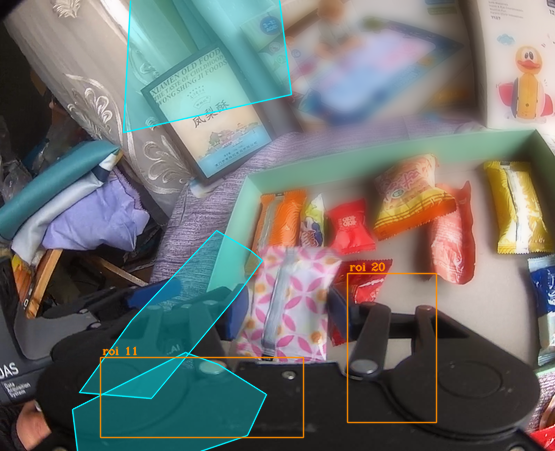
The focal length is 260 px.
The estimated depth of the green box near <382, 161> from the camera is 28 cm.
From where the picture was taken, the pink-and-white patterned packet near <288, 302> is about 13 cm away.
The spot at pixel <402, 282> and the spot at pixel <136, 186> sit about 53 cm from each other.
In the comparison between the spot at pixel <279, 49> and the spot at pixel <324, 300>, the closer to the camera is the spot at pixel <324, 300>.
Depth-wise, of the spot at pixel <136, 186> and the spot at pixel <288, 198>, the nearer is the spot at pixel <288, 198>.
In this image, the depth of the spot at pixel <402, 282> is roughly 22 cm.
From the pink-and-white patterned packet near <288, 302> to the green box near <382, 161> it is 21 cm.
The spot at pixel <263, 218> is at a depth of 33 cm.
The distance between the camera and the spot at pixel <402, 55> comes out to 28 cm.
